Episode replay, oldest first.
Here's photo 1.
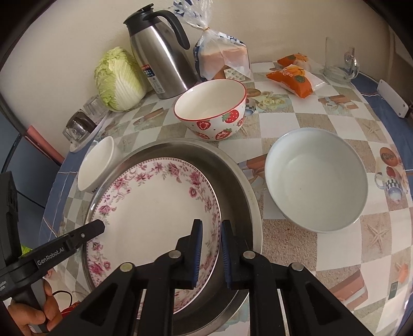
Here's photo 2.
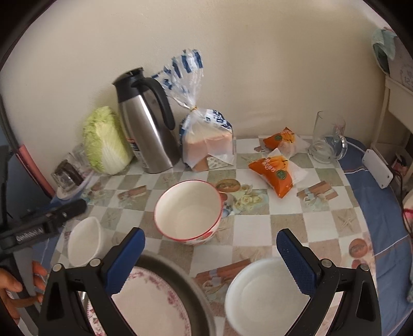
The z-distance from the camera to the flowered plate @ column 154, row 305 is 0.17 meters.
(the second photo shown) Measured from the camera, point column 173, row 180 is 0.39 meters away.
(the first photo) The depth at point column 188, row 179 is 0.17 meters.
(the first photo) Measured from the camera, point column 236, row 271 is 0.07 meters away.
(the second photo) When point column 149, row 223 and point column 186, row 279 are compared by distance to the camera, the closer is point column 186, row 279.
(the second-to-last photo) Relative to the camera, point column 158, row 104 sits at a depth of 0.38 meters.
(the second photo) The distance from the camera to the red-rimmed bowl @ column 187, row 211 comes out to 0.32 meters.
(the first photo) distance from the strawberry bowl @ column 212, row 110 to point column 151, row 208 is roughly 0.20 meters
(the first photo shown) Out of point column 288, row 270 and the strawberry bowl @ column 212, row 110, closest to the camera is point column 288, row 270.
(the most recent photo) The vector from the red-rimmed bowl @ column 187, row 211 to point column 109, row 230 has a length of 0.21 meters.
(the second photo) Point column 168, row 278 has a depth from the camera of 0.18 meters.
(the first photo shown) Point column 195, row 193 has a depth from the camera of 0.17 meters.
